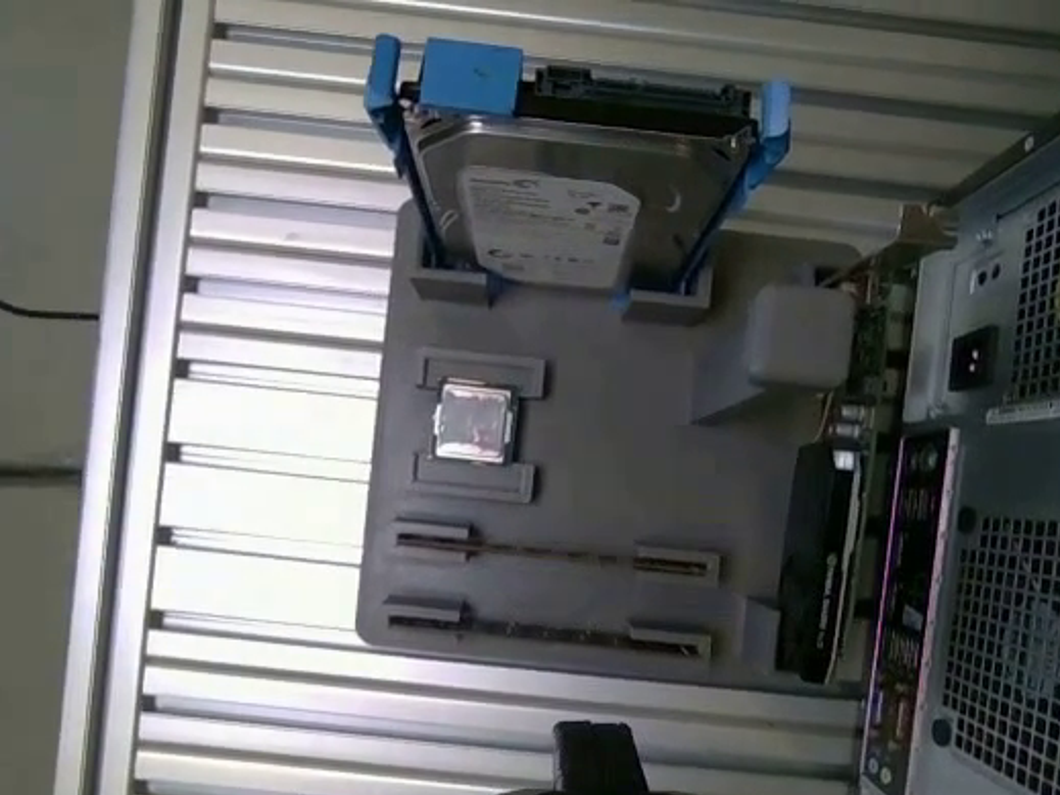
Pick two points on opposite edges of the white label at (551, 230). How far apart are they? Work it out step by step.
Physical size: about 6.0 cm
Opposite edges: (465, 219), (629, 240)
Size in the image = sqrt((629 - 465)^2 + (240 - 219)^2) = 165 px
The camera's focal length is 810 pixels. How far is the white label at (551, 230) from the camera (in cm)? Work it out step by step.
Distance from the camera = focal length * physical size / size in the image = 810 * 6.0 / 165 = 29.5 cm
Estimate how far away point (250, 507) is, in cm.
37.5
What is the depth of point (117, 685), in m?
0.38
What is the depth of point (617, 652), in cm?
37.0
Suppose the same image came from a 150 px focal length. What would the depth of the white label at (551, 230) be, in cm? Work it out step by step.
Distance from the camera = focal length * physical size / size in the image = 150 * 6.0 / 165 = 5.5 cm
